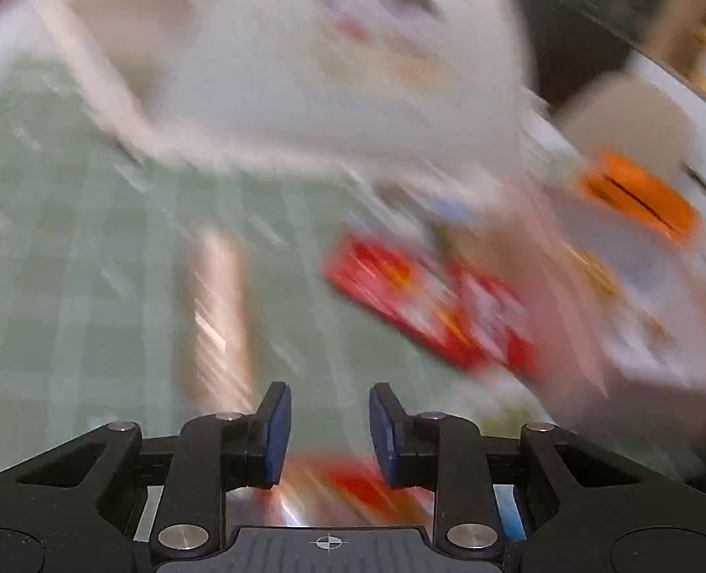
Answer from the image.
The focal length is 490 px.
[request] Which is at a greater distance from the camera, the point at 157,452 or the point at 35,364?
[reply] the point at 35,364
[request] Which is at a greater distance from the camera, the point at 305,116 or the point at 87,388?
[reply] the point at 305,116
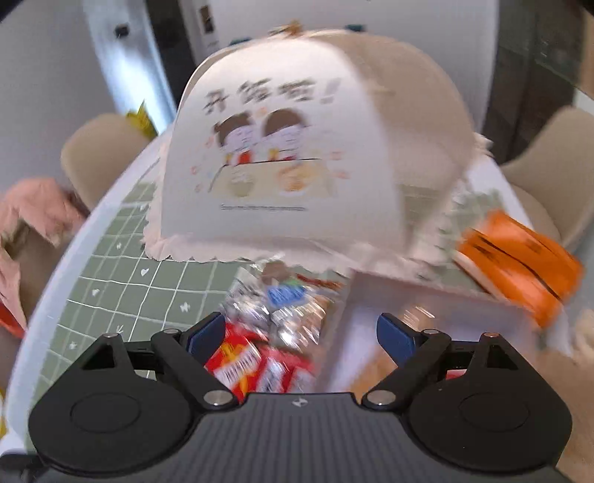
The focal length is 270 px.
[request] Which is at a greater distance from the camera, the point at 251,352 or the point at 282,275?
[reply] the point at 282,275
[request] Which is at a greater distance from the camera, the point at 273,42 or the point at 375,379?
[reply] the point at 273,42
